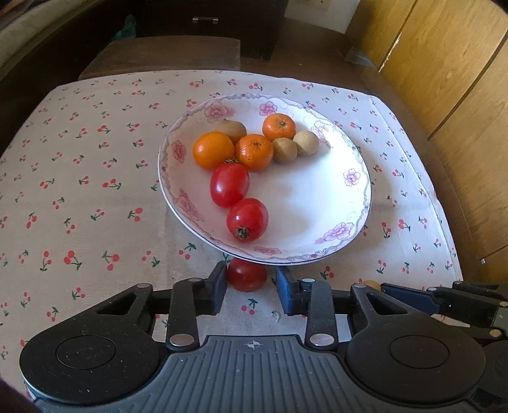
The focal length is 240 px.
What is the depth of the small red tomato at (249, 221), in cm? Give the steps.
Physical span ≈ 2.8 cm
Opposite edges: (234, 206), (262, 234)
Span in the image = √((262 − 234)² + (234 − 206)²) = 40 px
Distance from the camera = focal length × physical span ÷ span in the image = 240 × 2.8 ÷ 40 = 16.8 cm
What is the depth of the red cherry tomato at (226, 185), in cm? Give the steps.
Physical span ≈ 3.0 cm
Opposite edges: (210, 185), (249, 185)
Span in the image = 249 − 210 = 39 px
Distance from the camera = focal length × physical span ÷ span in the image = 240 × 3.0 ÷ 39 = 18.5 cm
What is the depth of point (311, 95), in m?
0.312
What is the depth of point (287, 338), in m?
0.062
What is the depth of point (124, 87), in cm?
26.5
